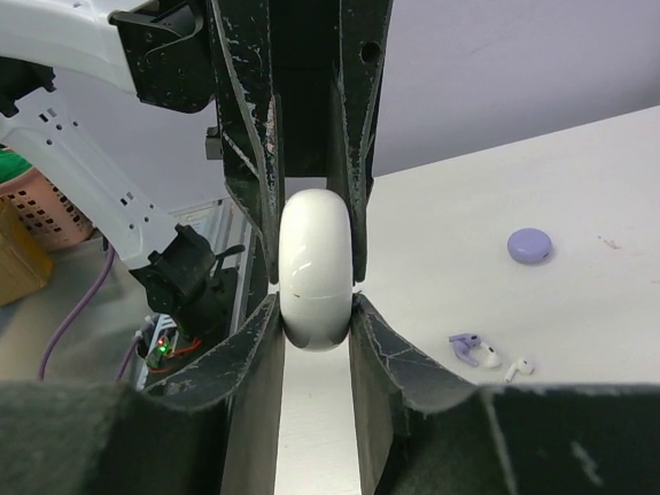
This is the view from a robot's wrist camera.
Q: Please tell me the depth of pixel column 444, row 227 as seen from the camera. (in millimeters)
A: Approx. 622 mm
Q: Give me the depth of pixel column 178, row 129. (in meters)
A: Approx. 0.752 m
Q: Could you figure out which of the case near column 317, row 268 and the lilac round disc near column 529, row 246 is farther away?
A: The lilac round disc
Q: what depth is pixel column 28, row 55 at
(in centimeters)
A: Approx. 33.0 cm
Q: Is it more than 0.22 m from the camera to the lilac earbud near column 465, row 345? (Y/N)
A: Y
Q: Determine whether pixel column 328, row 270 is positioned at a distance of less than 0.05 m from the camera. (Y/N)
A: N
